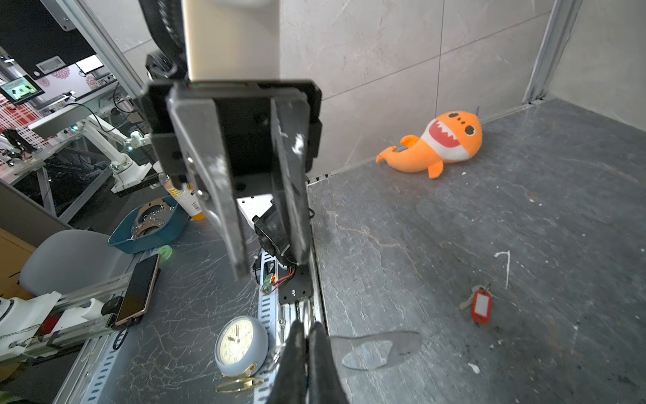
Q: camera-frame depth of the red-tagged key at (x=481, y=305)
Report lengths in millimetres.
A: 345
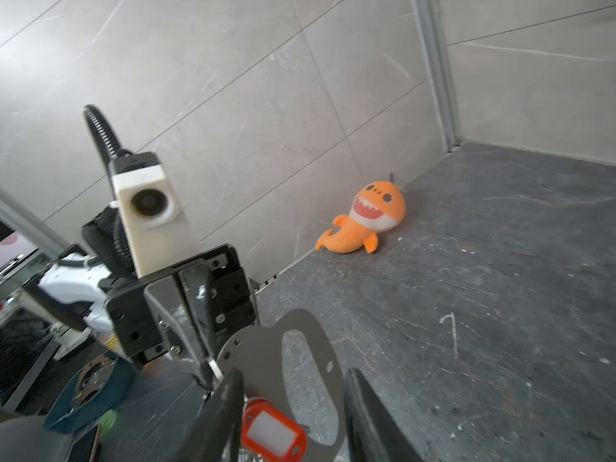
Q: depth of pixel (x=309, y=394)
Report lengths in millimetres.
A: 435
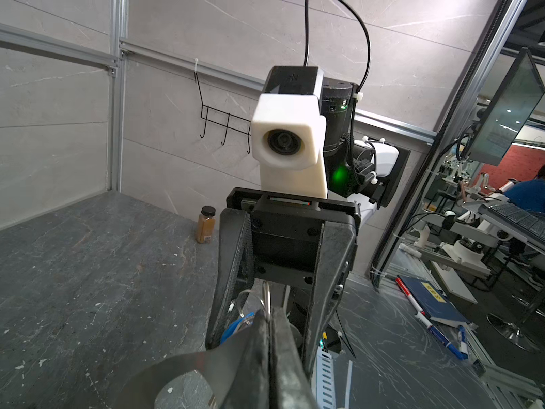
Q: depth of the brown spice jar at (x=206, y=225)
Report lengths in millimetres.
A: 708
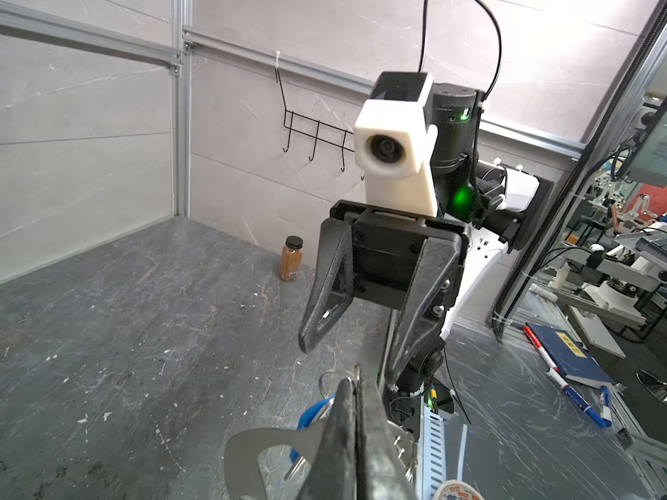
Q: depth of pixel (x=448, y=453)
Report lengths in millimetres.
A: 461
